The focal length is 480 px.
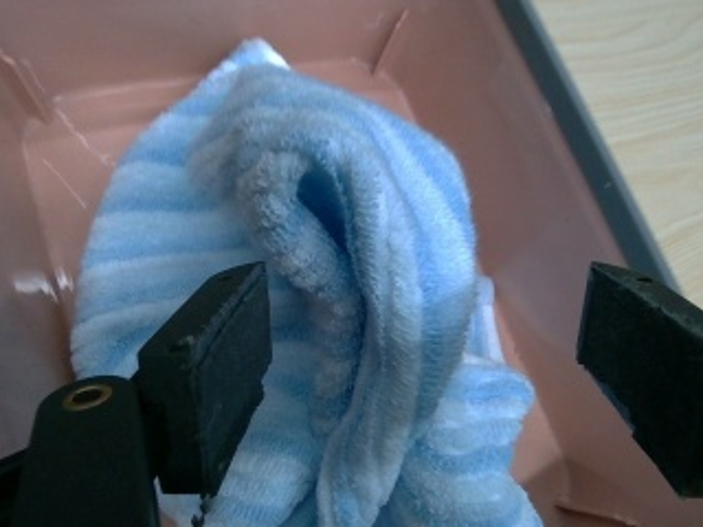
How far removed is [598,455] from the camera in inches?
7.82

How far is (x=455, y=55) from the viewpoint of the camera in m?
0.213

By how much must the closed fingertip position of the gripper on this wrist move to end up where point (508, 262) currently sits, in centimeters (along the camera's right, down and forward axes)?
(5.6, -0.8, 10.5)

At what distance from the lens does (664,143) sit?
303 mm

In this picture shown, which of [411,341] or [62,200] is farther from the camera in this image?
[62,200]

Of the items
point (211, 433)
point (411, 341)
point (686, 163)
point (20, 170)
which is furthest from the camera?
point (686, 163)

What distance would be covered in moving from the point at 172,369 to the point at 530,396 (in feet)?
0.372

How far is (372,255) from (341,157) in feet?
0.075

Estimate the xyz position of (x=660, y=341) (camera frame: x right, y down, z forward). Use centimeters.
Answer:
(5.0, 1.3, 7.3)

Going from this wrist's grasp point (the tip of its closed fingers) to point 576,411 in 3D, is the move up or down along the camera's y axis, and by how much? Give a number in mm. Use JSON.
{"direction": "down", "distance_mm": 58}

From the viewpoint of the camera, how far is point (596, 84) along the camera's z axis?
0.302 metres

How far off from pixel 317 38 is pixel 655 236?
0.737ft

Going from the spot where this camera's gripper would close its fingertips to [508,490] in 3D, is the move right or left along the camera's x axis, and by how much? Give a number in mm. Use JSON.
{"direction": "right", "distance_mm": 24}

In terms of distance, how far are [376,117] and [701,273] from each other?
266 mm

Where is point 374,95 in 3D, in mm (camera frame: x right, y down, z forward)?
(12, -88, 250)

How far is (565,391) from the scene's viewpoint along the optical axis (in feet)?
0.677

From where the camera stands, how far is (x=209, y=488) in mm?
71

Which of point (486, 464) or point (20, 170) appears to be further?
point (20, 170)

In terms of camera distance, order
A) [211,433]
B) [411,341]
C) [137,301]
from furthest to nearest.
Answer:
[137,301] > [411,341] > [211,433]

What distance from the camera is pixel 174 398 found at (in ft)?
0.222

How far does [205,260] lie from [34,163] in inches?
3.63

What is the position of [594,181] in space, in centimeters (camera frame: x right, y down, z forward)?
(8.7, -3.0, 16.5)

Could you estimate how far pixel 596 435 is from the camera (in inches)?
7.75

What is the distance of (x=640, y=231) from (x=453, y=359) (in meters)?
0.092

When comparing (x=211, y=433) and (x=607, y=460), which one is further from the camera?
(x=607, y=460)

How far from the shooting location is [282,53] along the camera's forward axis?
0.752 feet

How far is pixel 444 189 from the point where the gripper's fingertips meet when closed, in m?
0.027
